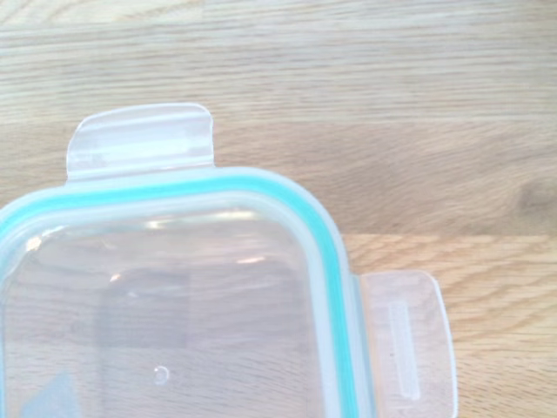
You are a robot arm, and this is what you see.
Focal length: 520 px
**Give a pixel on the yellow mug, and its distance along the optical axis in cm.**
This photo doesn't show any yellow mug.

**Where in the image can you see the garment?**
I don't see any garment in this image.

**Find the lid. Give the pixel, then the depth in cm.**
x=173, y=287, 23.4 cm

